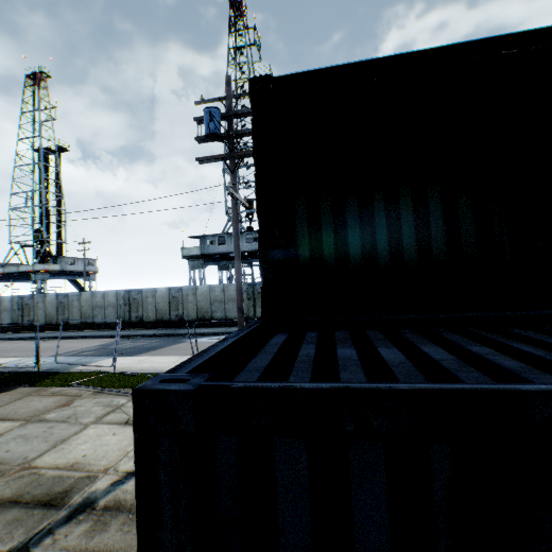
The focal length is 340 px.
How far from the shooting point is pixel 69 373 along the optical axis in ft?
45.9

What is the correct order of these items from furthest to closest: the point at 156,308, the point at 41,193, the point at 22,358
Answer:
the point at 41,193, the point at 156,308, the point at 22,358

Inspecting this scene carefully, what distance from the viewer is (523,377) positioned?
1823mm

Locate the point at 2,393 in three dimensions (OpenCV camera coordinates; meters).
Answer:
(-9.76, 4.16, 11.66)

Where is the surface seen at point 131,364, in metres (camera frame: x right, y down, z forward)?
(-6.67, 4.02, 15.32)

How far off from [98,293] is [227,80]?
24.9 meters

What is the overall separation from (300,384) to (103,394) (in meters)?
11.9

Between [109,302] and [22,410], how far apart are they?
20325 millimetres

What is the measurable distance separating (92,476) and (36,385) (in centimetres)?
816

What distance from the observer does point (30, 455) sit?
713 centimetres

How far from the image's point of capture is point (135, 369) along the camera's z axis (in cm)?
1429

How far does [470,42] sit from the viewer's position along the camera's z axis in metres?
3.84

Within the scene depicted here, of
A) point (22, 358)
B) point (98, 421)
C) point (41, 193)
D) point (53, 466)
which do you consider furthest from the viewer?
point (41, 193)

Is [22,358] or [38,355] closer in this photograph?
[38,355]

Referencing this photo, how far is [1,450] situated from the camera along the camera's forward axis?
7403 mm

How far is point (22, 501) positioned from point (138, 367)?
363 inches

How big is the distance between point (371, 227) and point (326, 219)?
52 cm

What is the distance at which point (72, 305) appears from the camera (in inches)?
1159

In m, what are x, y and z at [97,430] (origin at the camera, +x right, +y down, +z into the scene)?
(-4.46, 3.82, 8.33)

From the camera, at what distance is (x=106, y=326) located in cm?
2889

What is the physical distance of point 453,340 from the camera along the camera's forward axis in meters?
2.85

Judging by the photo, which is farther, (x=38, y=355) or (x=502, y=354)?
(x=38, y=355)
